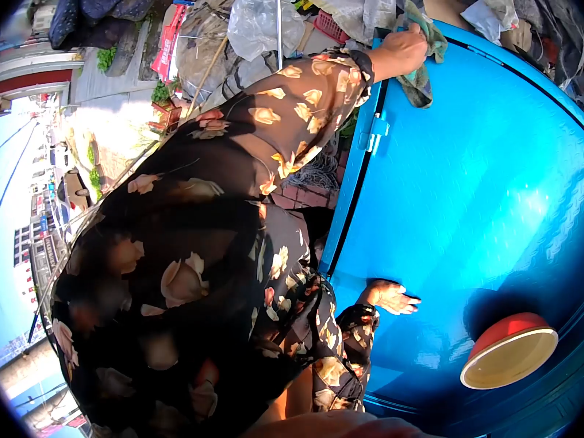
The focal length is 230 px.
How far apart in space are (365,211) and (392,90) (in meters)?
0.296

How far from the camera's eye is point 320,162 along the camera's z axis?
3.761ft

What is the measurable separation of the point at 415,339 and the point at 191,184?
0.854m

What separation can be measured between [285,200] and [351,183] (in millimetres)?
917

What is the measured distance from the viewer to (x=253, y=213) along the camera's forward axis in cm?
13.6

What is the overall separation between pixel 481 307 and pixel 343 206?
546 millimetres

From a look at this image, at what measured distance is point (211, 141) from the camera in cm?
14.6

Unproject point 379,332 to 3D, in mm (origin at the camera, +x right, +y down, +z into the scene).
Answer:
(315, 415, 697)

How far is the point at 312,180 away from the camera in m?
1.213

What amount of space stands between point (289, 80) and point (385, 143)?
1.006 feet

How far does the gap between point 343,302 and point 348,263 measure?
162 mm

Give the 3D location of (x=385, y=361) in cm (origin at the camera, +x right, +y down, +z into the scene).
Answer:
(40.0, 62.3, 77.2)

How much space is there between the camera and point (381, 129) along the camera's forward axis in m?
0.432

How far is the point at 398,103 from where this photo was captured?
38.5 centimetres

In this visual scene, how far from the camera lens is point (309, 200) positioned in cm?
132.0

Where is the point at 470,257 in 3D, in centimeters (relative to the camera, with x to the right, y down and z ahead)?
(45.4, 10.4, 43.4)

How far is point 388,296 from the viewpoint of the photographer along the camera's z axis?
578 millimetres

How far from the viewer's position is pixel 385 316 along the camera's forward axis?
650 millimetres
